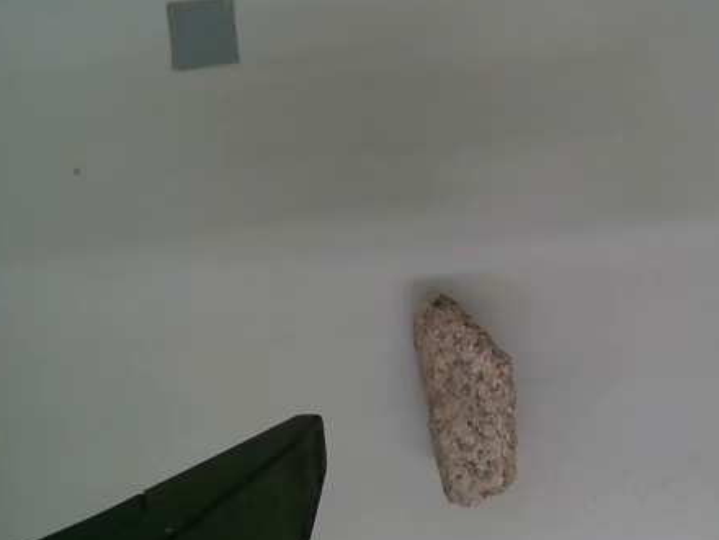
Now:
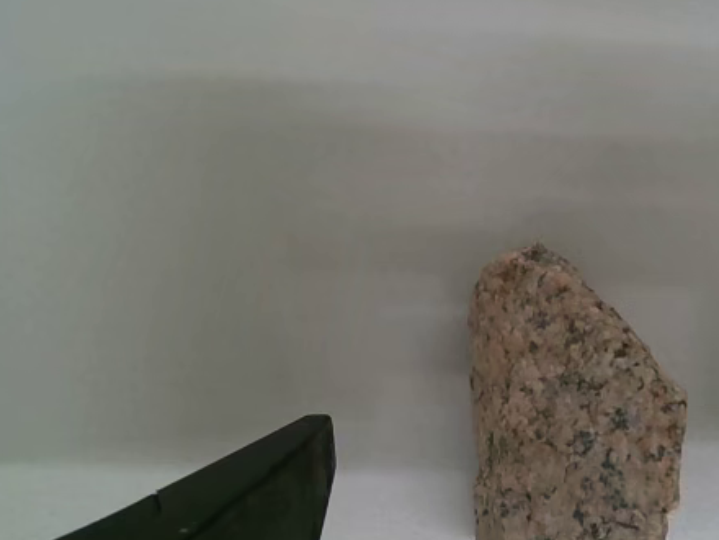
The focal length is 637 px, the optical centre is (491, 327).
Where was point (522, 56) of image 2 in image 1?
[417, 185]
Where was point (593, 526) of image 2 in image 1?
[476, 426]
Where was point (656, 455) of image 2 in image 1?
[496, 388]
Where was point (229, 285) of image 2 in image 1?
[281, 338]
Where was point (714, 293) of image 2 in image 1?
[550, 294]
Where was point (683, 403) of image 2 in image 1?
[505, 355]
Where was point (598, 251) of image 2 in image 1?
[479, 283]
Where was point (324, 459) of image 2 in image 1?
on the gripper
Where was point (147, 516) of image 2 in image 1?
on the gripper
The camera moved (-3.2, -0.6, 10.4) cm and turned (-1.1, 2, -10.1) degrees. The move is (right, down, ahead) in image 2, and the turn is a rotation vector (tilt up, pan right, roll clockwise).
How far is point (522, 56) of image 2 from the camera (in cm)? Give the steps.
Same point in image 1: (417, 185)
Lens distortion: small
With the camera's turn undone = (417, 185) rotated by (1.1, -2, 10.1) degrees = (421, 159)
Shift in y = 159 − 56 = 103 px
Pixels from centre = 159 − 327 = -168 px
Depth = (focal length × move down − pixels from centre × move ahead) ÷ shift = (637 × (-0.6) − (-168) × 10.4) ÷ 103 = (-382.2 − (-1747.2)) ÷ 103 = 1365 ÷ 103 = 13.3 cm
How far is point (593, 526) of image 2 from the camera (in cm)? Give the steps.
Same point in image 1: (476, 426)
Lens distortion: small
With the camera's turn undone = (476, 426) rotated by (1.1, -2, 10.1) degrees = (438, 408)
Shift in x = 438 − 593 = -155 px
Pixels from centre = 438 − 491 = -53 px
Depth = (focal length × move right − pixels from centre × move ahead) ÷ shift = (637 × (-3.2) − (-53) × 10.4) ÷ (-155) = (-2038.4 − (-551.2)) ÷ (-155) = -1487.2 ÷ (-155) = 9.6 cm
